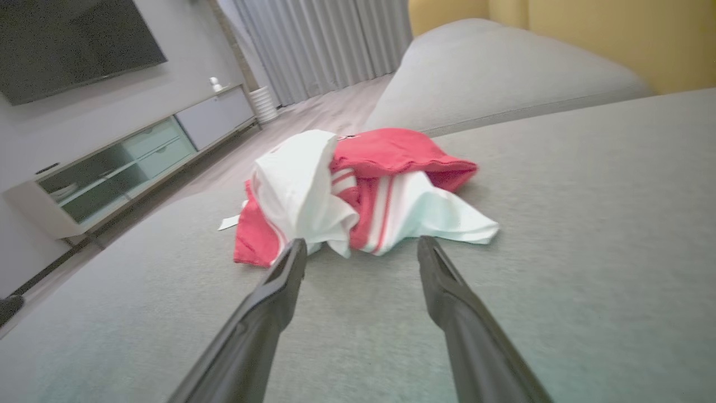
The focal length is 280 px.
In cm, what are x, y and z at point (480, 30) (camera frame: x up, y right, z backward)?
(89.4, 56.3, -124.3)

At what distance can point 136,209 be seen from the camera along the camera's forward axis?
2.00 meters

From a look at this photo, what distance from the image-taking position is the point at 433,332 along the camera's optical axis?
6.14 inches

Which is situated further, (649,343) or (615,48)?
(615,48)

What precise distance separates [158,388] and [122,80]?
273.0 cm

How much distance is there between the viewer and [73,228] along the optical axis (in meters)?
1.49

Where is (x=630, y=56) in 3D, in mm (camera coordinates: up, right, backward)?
(329, 531, -506)

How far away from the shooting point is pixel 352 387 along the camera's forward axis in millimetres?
150

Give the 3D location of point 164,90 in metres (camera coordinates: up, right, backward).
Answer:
(1.148, -1.664, -2.315)

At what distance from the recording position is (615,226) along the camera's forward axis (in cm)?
16.7

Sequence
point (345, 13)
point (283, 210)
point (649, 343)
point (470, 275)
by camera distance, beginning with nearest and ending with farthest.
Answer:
point (649, 343) < point (470, 275) < point (283, 210) < point (345, 13)

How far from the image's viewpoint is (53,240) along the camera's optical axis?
1.60 m

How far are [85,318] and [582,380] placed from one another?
1.486ft

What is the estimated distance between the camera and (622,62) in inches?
21.06

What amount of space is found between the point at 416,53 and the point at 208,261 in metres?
1.43

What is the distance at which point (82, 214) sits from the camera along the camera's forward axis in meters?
1.57

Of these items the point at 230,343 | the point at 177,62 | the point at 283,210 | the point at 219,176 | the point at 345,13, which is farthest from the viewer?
the point at 345,13

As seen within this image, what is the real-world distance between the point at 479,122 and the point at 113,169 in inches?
86.65

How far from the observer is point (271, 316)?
0.254 ft

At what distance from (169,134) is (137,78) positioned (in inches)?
23.57

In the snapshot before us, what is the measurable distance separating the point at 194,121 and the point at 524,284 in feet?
8.68

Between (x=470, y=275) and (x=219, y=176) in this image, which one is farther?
(x=219, y=176)
